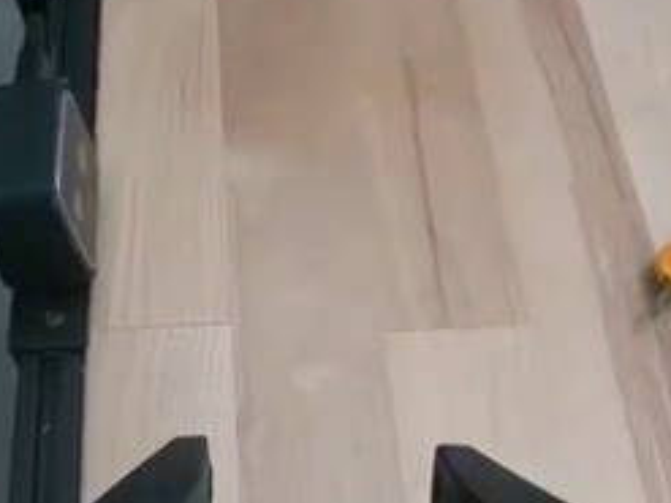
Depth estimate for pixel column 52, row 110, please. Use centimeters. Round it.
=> Approximately 24 centimeters.
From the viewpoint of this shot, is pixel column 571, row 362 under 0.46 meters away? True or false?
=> True.
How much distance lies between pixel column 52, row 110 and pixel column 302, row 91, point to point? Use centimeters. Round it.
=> Approximately 11 centimeters.
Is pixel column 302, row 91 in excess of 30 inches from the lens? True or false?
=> False.
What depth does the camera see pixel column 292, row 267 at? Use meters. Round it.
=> Approximately 0.29 meters.
